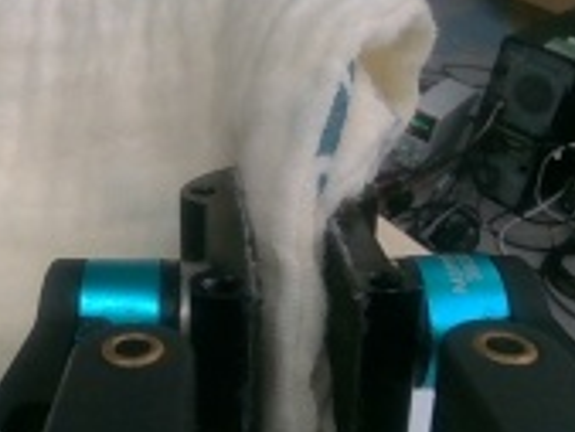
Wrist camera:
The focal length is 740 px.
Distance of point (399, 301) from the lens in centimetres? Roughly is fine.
8 cm
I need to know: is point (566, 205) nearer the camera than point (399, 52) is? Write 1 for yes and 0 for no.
0
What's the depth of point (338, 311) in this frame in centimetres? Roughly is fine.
9 cm
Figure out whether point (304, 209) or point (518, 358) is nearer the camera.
Point (518, 358)
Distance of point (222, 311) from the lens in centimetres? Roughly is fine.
8 cm
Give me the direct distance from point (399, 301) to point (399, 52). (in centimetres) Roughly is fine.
5 cm
